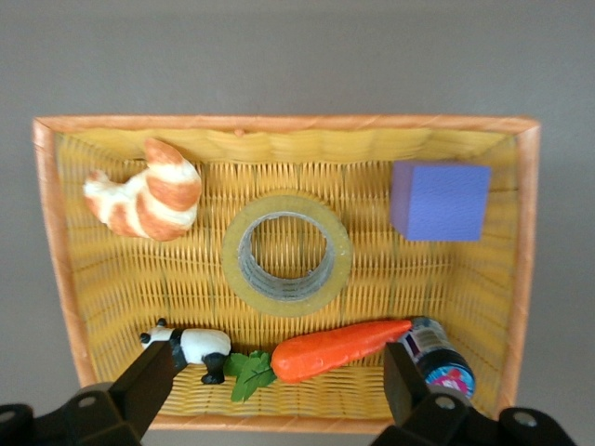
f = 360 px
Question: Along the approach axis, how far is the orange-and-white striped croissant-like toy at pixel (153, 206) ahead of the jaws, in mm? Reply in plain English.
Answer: The along-axis distance from the fingertips to the orange-and-white striped croissant-like toy at pixel (153, 206) works out to 144 millimeters.

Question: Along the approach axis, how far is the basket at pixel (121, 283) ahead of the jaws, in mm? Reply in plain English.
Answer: The along-axis distance from the fingertips to the basket at pixel (121, 283) works out to 194 millimeters.

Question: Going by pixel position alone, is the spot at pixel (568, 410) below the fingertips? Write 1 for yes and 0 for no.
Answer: 1.

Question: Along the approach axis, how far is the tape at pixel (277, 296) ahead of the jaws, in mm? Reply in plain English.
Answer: The along-axis distance from the fingertips to the tape at pixel (277, 296) works out to 159 millimeters.

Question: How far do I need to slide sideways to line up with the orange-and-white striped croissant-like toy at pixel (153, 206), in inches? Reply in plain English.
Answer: To line the gripper up with the orange-and-white striped croissant-like toy at pixel (153, 206), it needs to move 4.4 inches left.

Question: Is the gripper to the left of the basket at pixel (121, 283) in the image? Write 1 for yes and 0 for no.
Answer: 0

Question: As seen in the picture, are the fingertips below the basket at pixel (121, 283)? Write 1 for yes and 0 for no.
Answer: 1.

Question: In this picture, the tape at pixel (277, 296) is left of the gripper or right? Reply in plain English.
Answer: The tape at pixel (277, 296) is positioned to the gripper's left.

